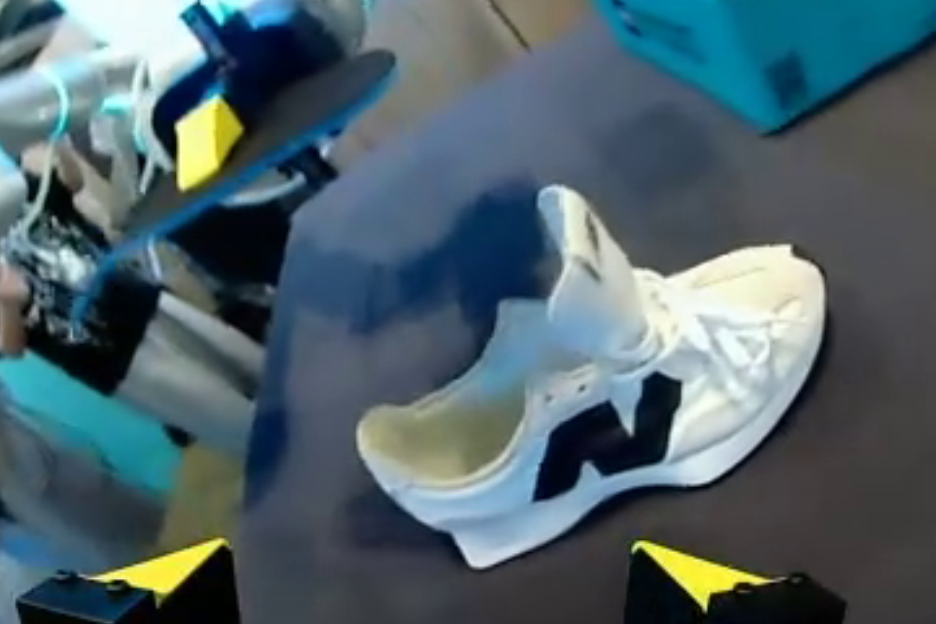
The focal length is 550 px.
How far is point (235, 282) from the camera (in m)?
2.54
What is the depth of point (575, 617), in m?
0.28
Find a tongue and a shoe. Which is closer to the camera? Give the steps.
Tongue: at (594, 310), depth ≈ 22.6 cm
Shoe: at (640, 378), depth ≈ 25.6 cm
Compare the depths: 22.6 < 25.6
Answer: tongue
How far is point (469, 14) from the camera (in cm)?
172.5
